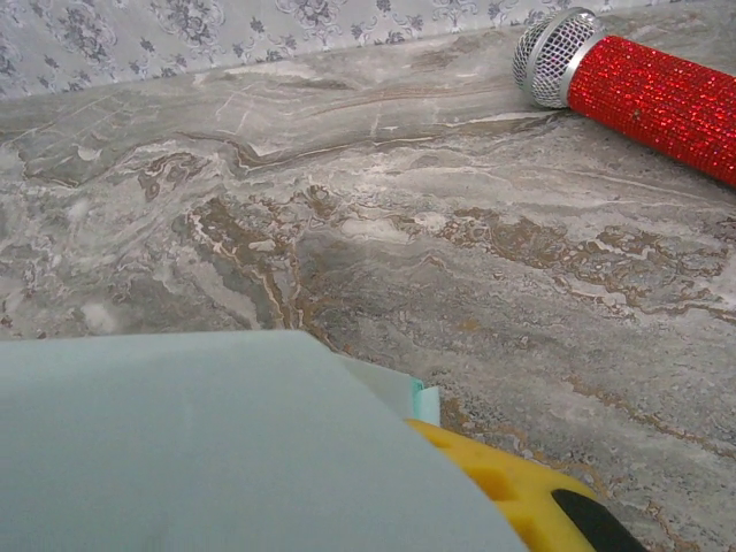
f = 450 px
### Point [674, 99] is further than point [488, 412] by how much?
3.0 centimetres

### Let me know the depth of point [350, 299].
21.6 centimetres

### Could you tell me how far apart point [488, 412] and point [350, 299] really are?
8.2 centimetres

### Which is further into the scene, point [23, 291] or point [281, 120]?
point [281, 120]

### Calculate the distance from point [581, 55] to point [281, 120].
19.7 centimetres

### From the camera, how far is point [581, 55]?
22.6 centimetres

